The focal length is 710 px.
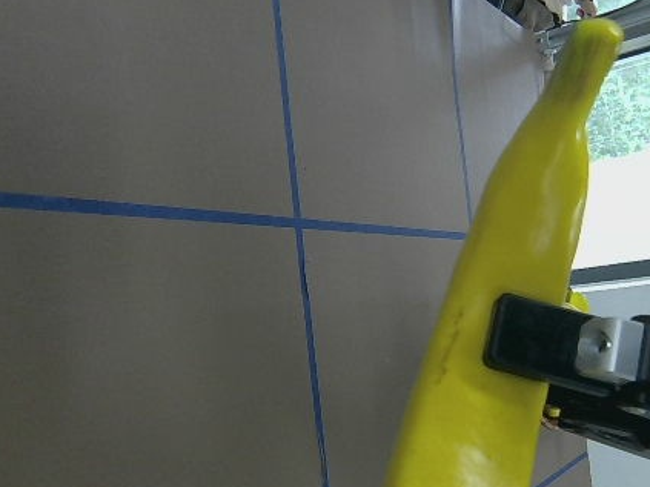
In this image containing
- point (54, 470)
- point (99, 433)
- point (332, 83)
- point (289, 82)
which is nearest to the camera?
point (54, 470)

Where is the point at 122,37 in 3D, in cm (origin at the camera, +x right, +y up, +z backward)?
(-15.6, 15.8, -57.0)

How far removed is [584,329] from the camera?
0.200 m

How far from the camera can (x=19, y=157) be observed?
1.589 ft

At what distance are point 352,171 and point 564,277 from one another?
0.593m

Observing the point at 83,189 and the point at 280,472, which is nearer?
the point at 83,189

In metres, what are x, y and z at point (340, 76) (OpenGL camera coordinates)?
(0.018, 0.186, -0.809)

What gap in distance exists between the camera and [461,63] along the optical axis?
1.079 meters

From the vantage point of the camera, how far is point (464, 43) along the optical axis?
43.30 inches

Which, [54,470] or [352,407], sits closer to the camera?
[54,470]

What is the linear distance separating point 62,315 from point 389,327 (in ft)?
1.365

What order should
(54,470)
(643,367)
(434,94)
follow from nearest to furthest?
(643,367) → (54,470) → (434,94)

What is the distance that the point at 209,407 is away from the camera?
0.581 m

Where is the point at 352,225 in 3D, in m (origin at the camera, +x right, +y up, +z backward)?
(0.031, 0.020, -0.786)

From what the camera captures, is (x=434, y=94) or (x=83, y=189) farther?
(x=434, y=94)

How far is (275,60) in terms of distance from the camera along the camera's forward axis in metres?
0.721

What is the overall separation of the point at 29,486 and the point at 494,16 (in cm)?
104.7

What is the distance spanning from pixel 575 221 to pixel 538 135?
0.029 m

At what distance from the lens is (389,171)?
867 mm

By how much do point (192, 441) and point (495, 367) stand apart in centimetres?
40.4

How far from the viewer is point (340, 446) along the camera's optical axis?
0.710 metres

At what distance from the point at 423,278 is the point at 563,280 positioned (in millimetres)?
682

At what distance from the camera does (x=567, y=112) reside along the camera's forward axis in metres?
0.217
